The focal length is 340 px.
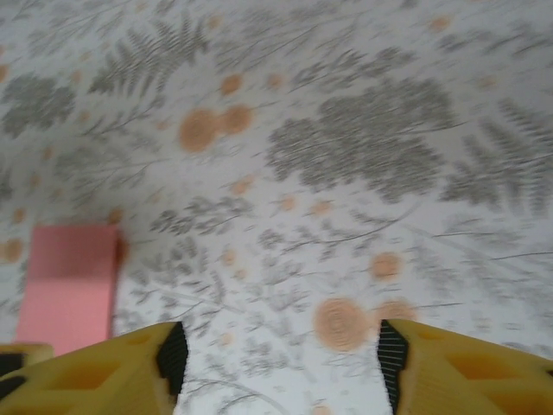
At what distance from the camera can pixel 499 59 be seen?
0.848 ft

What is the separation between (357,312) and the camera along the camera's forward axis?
0.253 meters

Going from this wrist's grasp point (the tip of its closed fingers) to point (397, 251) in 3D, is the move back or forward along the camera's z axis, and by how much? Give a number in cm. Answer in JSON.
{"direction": "forward", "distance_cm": 15.9}

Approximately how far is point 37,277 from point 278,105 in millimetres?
291

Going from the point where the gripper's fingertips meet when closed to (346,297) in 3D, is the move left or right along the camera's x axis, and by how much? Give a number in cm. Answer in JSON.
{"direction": "right", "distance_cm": 5.0}

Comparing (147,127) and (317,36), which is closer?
(317,36)

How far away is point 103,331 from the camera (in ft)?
1.004

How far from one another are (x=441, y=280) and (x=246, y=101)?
226 mm

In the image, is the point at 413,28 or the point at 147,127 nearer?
the point at 413,28

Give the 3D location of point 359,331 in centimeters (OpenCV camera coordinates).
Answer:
(5.9, 9.2, 25.0)

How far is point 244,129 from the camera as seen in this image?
0.315 m

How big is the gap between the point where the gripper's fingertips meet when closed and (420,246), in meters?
0.187

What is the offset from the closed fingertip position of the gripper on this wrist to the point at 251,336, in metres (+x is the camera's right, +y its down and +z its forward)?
(-0.023, 0.069, 0.180)

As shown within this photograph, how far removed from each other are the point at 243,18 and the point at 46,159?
10.82 inches

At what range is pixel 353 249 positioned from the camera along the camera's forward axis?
26.3cm

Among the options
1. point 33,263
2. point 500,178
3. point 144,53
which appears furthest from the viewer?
point 144,53

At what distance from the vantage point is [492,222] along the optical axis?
0.237 meters

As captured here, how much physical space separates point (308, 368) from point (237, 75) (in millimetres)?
270

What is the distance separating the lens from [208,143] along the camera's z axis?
0.323 m

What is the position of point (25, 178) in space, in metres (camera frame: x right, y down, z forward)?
(-0.298, -0.034, 0.392)

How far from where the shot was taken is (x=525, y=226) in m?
0.231

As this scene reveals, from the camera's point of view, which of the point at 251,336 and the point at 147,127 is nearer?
the point at 251,336

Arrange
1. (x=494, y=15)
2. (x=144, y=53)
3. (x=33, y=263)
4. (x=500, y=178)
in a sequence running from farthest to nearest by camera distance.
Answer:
1. (x=144, y=53)
2. (x=33, y=263)
3. (x=494, y=15)
4. (x=500, y=178)

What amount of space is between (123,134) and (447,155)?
315 mm

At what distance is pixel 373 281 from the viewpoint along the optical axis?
0.832 feet

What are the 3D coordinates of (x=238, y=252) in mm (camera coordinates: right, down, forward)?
(-35, 39, 291)

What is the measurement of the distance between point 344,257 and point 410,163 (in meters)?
0.090
